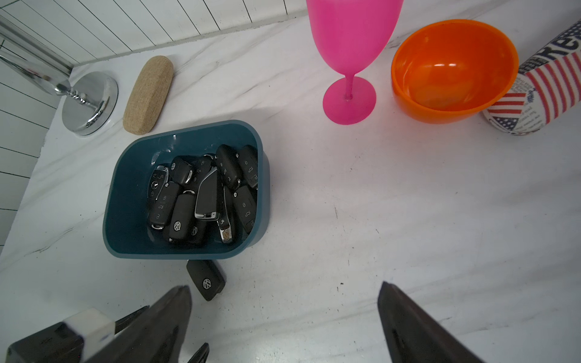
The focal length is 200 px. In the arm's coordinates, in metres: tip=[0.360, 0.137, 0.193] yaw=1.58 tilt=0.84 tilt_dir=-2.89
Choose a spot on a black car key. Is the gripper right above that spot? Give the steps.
Black car key: pixel (247, 155)
Going straight down, the gripper lands at: (322, 273)
Gap right in the picture ≈ -0.100 m
Gap up in the picture ≈ 0.150 m
Picture right, in the arm's axes = (cos(yaw), sin(yaw)) = (cos(1.58), sin(1.58)) = (-0.009, 1.000)
Picture up, in the arm's axes = (-sin(yaw), cos(yaw)) = (-1.000, -0.009)
Move = gap right × picture right + gap up × picture up = -0.100 × (-0.009, 1.000) + 0.150 × (-1.000, -0.009) = (-0.149, -0.101) m
New position = tip + move = (0.360, 0.137) + (-0.149, -0.101) = (0.211, 0.036) m
Distance to move = √((-0.149)² + (-0.101)²) = 0.180 m
Lined up (within 0.02 m)? 0.180 ≥ 0.02, so no
